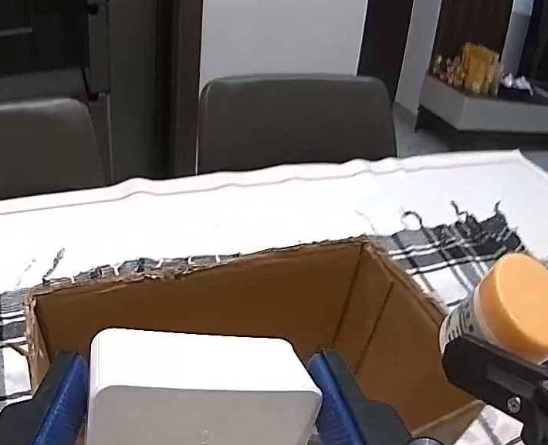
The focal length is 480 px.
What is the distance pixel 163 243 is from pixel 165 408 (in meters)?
0.455

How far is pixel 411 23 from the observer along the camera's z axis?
9.332 feet

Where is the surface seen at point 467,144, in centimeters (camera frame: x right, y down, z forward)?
(118.4, -47.0, 269.3)

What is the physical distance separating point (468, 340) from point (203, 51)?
139.8 cm

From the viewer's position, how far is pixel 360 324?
0.358 metres

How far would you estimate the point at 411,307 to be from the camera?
30.2 centimetres

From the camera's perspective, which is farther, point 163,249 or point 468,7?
point 468,7

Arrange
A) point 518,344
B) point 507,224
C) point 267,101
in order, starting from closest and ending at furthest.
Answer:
point 518,344, point 507,224, point 267,101

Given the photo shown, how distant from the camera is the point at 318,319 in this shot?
1.182 feet

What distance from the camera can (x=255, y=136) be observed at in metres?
0.741

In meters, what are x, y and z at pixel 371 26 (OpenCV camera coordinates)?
(0.756, -1.431, 3.250)

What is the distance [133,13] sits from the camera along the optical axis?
144.3 centimetres

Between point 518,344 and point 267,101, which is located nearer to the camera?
point 518,344

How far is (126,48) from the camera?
4.951ft

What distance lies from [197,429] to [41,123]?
0.585 m

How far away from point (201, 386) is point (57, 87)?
312.6cm

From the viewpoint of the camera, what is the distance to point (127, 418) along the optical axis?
0.293ft

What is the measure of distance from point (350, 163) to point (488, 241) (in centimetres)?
25.5

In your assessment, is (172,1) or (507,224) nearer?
(507,224)

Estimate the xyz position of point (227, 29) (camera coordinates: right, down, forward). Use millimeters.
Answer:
(-129, -598, 1384)

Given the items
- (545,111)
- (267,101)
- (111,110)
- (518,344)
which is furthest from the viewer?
(545,111)

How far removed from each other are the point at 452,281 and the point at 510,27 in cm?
300.8

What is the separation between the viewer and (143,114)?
5.507 ft
